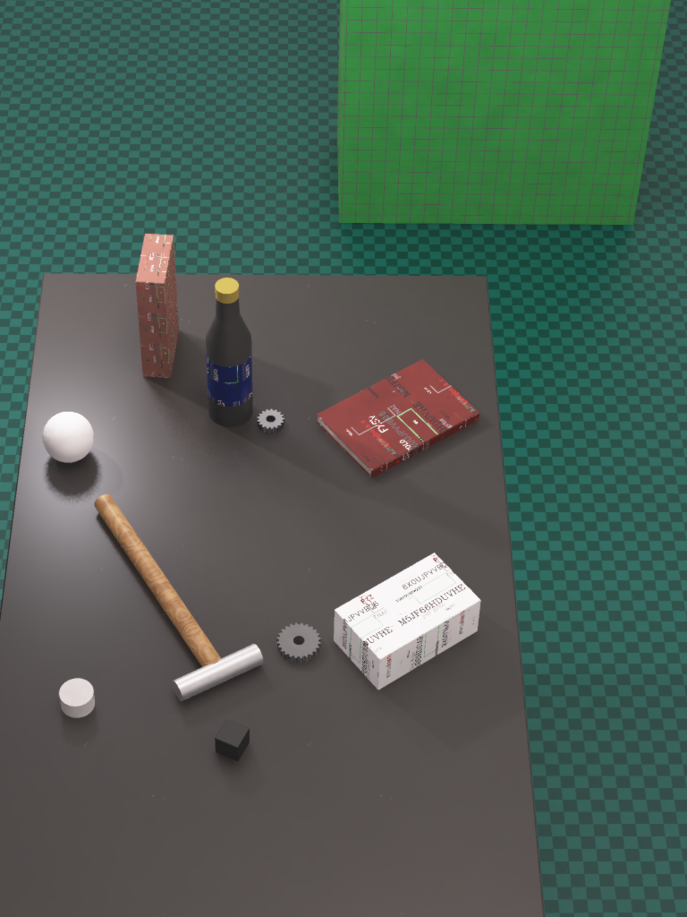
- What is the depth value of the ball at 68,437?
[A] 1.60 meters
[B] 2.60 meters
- [B]
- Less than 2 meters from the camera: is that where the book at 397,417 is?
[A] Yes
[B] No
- [B]
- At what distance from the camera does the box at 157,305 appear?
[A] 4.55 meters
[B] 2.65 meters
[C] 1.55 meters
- [B]
